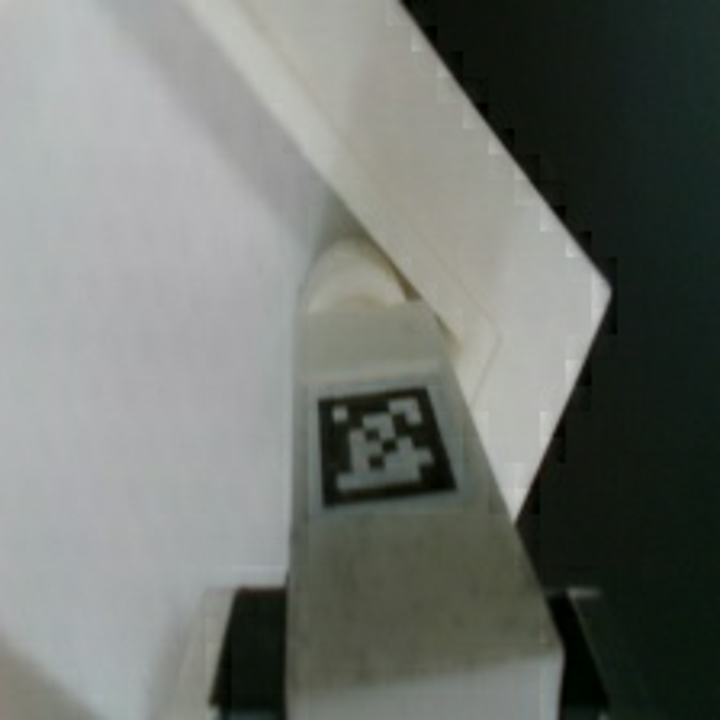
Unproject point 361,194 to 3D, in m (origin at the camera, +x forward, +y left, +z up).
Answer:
(0.118, 0.001, 0.021)

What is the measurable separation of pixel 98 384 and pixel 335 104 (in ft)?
0.28

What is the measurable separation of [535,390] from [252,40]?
0.269 feet

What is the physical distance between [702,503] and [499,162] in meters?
0.11

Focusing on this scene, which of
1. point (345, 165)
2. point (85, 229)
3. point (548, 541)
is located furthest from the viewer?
point (548, 541)

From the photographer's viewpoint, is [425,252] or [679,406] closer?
[425,252]

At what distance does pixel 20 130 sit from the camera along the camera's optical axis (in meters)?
0.14

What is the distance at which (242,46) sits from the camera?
0.365 ft

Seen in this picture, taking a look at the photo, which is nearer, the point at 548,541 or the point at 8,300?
the point at 8,300

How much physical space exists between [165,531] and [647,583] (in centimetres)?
15.8

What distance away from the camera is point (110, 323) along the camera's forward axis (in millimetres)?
145

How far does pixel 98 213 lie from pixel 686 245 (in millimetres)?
171

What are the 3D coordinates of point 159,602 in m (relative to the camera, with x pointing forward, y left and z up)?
(0.159, 0.064, -0.044)

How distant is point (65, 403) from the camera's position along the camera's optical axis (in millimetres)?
147

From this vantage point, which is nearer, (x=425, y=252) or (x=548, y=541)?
(x=425, y=252)

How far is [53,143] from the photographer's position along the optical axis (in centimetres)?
13.6

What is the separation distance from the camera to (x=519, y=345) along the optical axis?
126mm

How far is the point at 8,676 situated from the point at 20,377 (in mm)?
57

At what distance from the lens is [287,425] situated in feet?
0.50

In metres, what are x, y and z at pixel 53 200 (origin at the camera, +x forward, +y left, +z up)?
(0.138, 0.085, 0.023)

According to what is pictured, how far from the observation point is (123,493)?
0.15 meters

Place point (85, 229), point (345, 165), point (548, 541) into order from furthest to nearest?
point (548, 541), point (85, 229), point (345, 165)

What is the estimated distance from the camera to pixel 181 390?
0.489ft
